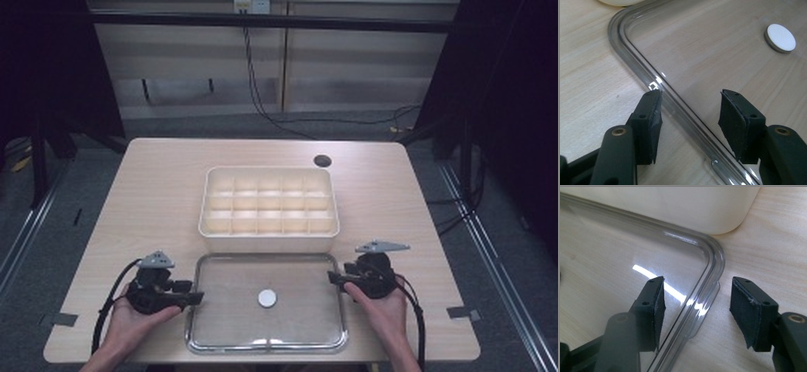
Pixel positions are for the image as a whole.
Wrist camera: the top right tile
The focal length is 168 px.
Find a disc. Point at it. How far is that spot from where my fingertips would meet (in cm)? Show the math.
Where the fingertips would meet: at (690, 102), depth ≈ 11.2 cm
Disc: at (780, 37), depth ≈ 17.5 cm
Ahead = object depth - fingertip depth = 17.5 - 11.2 = 6.3 cm
Right of the fingertips ≈ 10.1 cm
Down from the fingertips ≈ -6.5 cm
Total distance = √(ahead² + right² + down²) = √(6.3² + 10.1² + (-6.5)²) = 13.6 cm
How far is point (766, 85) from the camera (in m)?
0.151
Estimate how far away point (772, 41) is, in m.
0.171
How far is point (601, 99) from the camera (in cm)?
10.5
